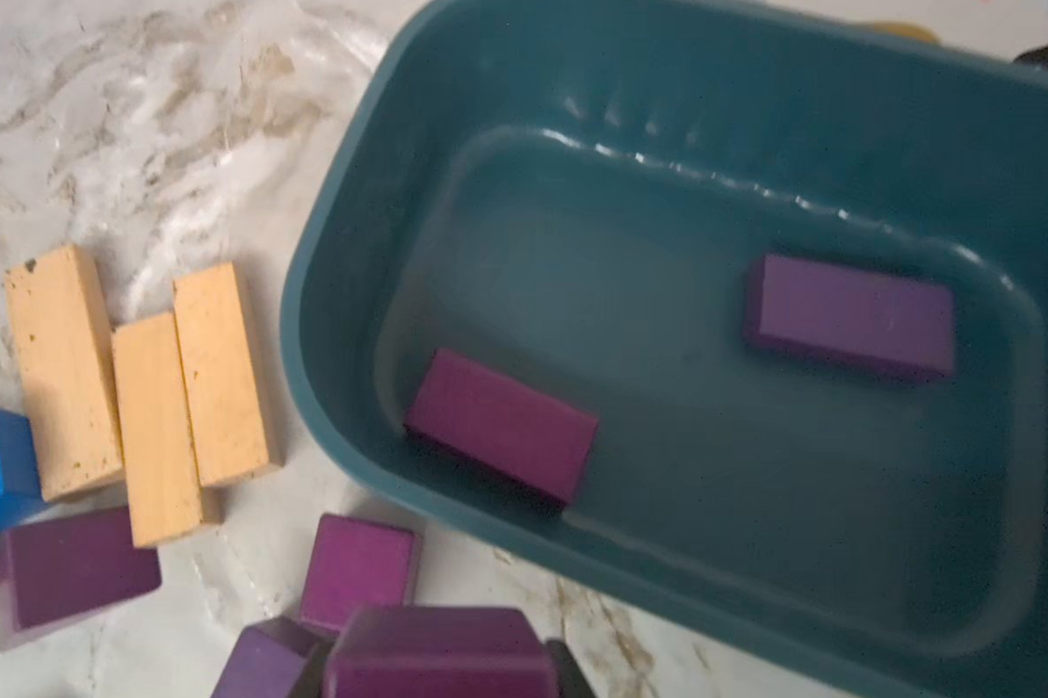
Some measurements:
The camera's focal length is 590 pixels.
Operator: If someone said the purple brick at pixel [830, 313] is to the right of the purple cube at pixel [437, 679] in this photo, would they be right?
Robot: Yes.
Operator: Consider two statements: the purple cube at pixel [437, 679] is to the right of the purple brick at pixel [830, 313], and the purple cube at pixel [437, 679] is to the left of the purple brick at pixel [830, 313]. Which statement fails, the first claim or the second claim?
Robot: The first claim.
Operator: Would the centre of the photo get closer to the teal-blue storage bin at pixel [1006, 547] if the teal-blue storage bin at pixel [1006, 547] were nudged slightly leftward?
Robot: Yes.
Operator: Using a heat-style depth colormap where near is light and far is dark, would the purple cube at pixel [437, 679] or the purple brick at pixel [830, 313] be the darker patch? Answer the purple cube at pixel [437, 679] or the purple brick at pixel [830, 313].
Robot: The purple brick.
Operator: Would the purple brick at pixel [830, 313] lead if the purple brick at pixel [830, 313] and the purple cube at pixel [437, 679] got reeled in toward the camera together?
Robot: No.
